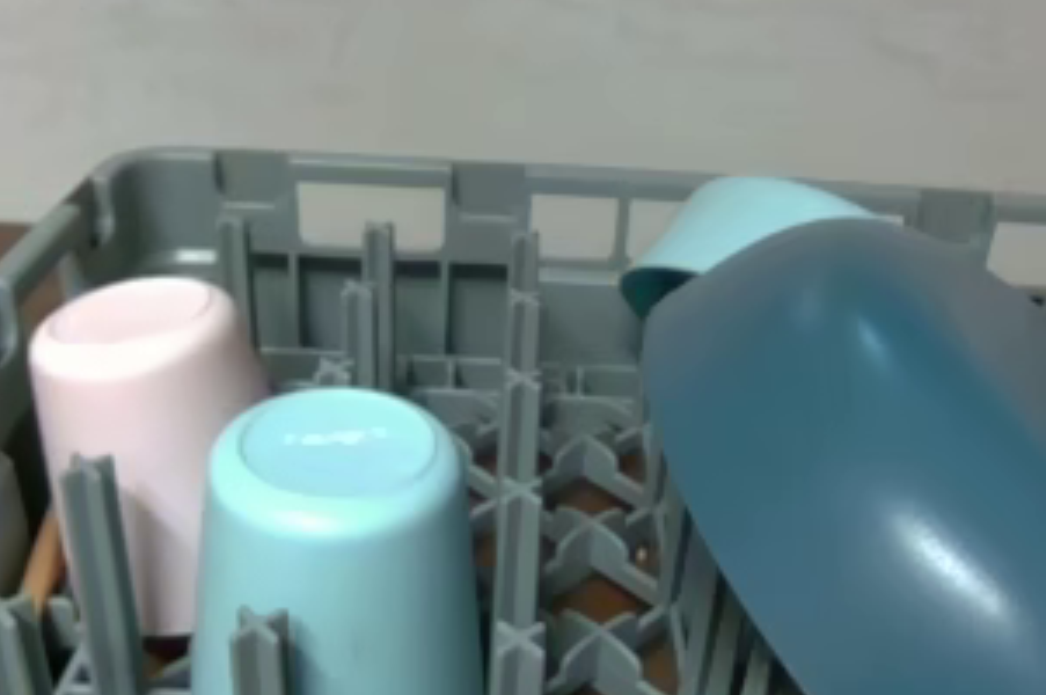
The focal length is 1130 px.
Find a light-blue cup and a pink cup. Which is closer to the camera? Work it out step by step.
Light-blue cup: at (335, 529), depth: about 23.1 cm
Pink cup: at (144, 349), depth: about 29.4 cm
Comparison: 23.1 < 29.4
Closer: light-blue cup
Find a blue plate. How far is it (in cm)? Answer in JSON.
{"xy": [1006, 575], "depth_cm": 18.3}
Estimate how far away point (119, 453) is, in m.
0.295
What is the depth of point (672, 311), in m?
0.246
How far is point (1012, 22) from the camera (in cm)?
55.1
